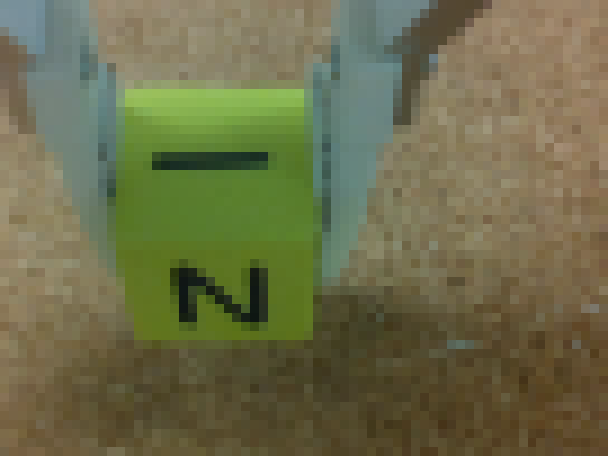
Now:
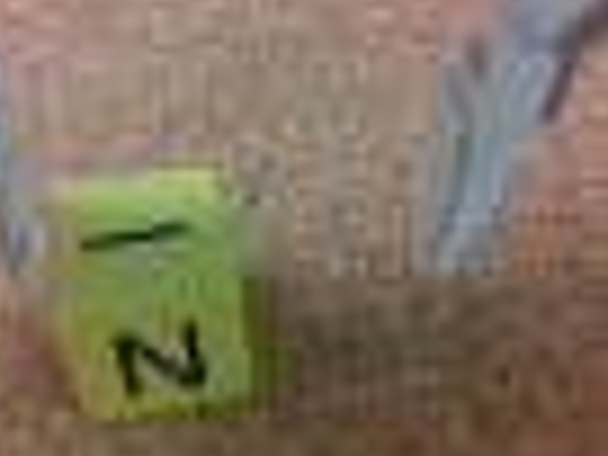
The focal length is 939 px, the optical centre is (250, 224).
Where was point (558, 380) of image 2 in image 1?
[593, 344]
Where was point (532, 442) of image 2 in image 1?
[570, 401]
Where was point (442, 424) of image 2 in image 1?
[484, 387]
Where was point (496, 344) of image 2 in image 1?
[531, 314]
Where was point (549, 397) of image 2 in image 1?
[585, 360]
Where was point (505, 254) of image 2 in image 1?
[535, 234]
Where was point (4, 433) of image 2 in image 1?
[67, 405]
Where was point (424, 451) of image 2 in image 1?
[468, 411]
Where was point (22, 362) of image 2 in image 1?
[80, 341]
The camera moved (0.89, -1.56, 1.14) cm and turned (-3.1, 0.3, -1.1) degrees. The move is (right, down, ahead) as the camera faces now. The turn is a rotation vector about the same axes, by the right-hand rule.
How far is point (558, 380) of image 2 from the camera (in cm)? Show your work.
Same point in image 1: (593, 344)
Lens distortion: small
Corrected for the turn = (593, 344) rotated by (3.1, -0.3, 1.1) degrees = (584, 299)
Parallax in y = 299 − 380 = -81 px
Pixels from centre = 299 − 224 = 75 px
Depth = (focal length × move down − pixels from centre × move ahead) ÷ parallax = (939 × (-1.56) − 75 × 1.14) ÷ (-81) = (-1464.84 − 85.5) ÷ (-81) = -1550.34 ÷ (-81) = 19.1 cm
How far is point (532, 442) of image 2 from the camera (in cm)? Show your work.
Same point in image 1: (570, 401)
Lens distortion: small
Corrected for the turn = (570, 401) rotated by (3.1, -0.3, 1.1) degrees = (559, 355)
Parallax in y = 355 − 442 = -87 px
Pixels from centre = 355 − 224 = 131 px
Depth = (focal length × move down − pixels from centre × move ahead) ÷ parallax = (939 × (-1.56) − 131 × 1.14) ÷ (-87) = (-1464.84 − 149.34) ÷ (-87) = -1614.18 ÷ (-87) = 18.6 cm
